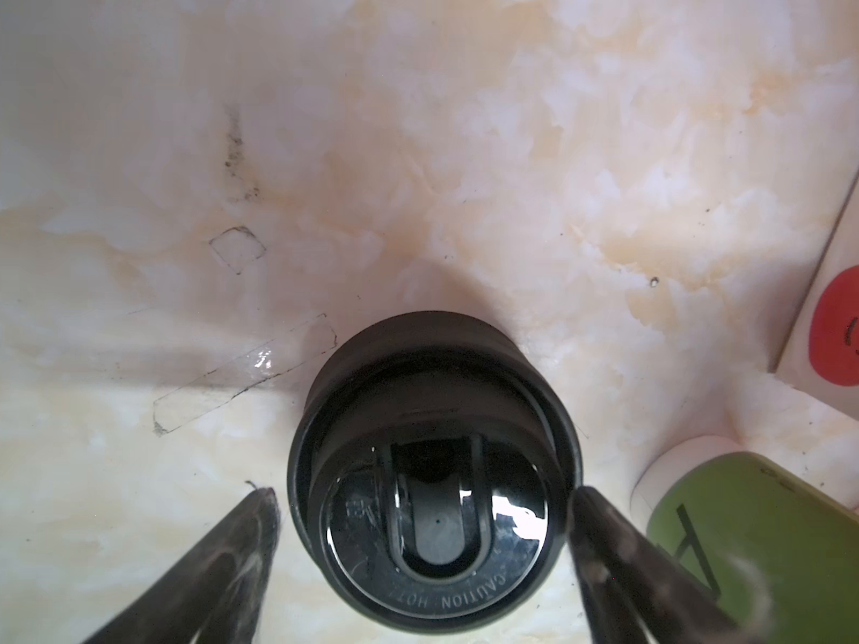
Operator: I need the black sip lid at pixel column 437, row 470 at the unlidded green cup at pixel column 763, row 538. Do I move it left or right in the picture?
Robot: right
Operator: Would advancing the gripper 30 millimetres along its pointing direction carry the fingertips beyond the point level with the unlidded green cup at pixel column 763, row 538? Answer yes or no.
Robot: yes
